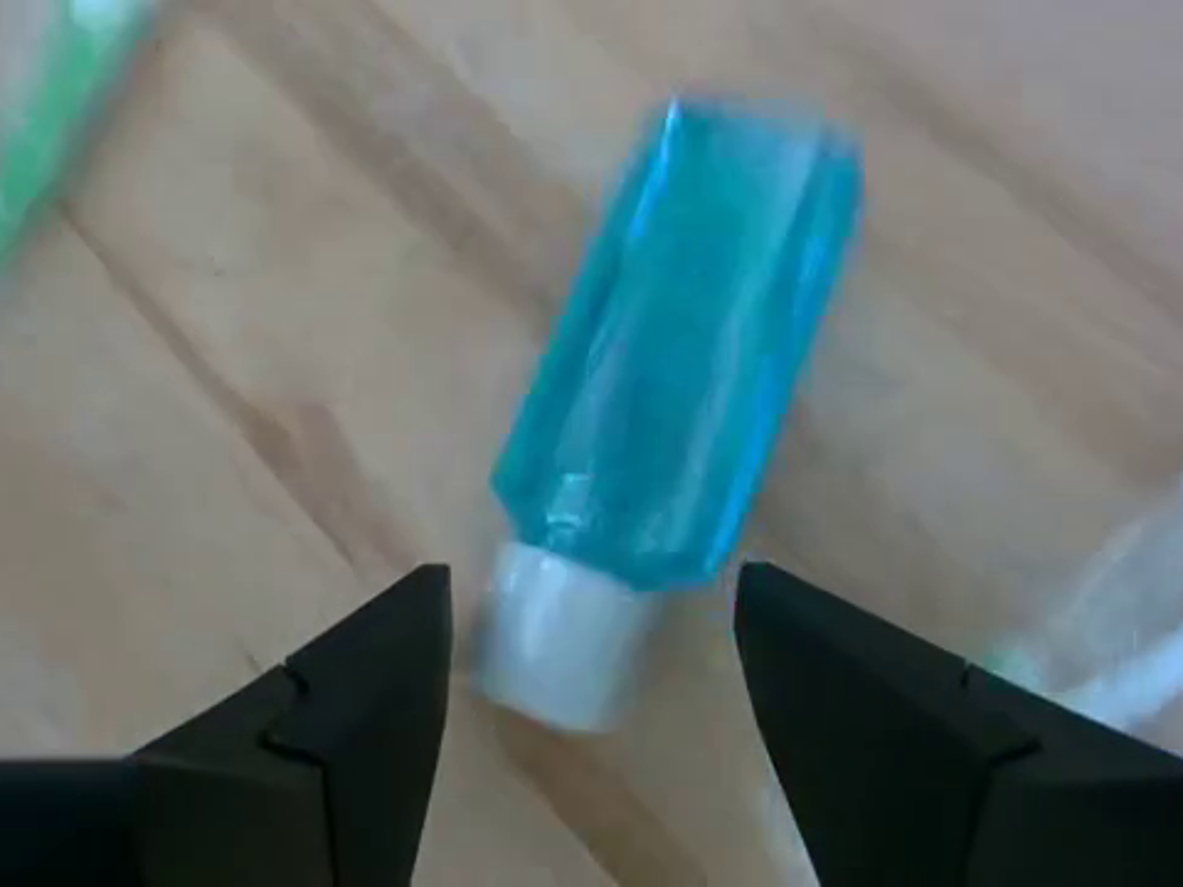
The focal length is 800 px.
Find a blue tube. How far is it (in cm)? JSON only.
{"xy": [681, 346], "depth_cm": 10.9}
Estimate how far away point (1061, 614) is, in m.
0.112
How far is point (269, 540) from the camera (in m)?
0.134
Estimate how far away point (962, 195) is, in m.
0.127
